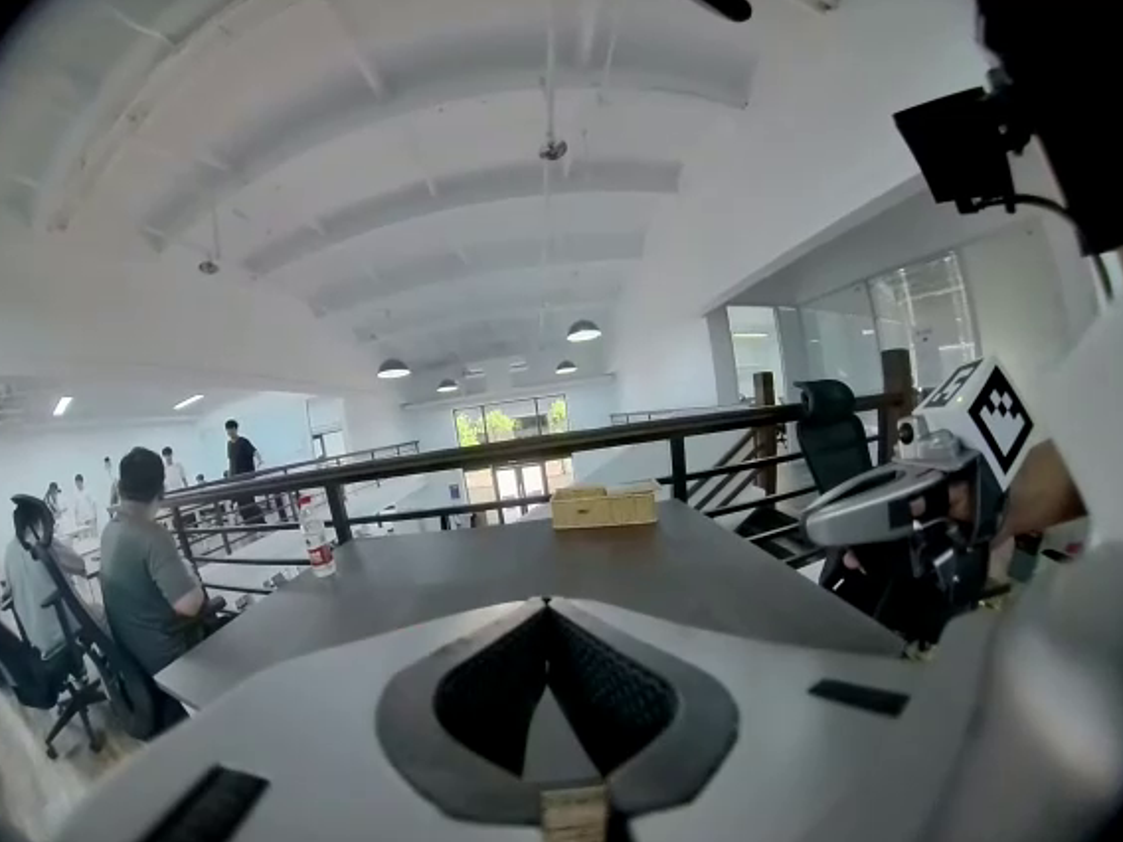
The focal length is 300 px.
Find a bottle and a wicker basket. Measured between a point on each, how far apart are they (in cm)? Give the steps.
Bottle: pixel (313, 530), depth ≈ 68.4 cm
Wicker basket: pixel (576, 505), depth ≈ 86.5 cm
Gap across the image ≈ 72.1 cm
Depth gap = 86.5 − 68.4 = 18.1 cm
Straight-line distance = √(gap across the image² + depth gap²) = √(72.1² + 18.1²) = 74.3 cm
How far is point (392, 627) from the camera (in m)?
0.49
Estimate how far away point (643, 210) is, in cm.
327.8
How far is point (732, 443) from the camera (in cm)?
274.9
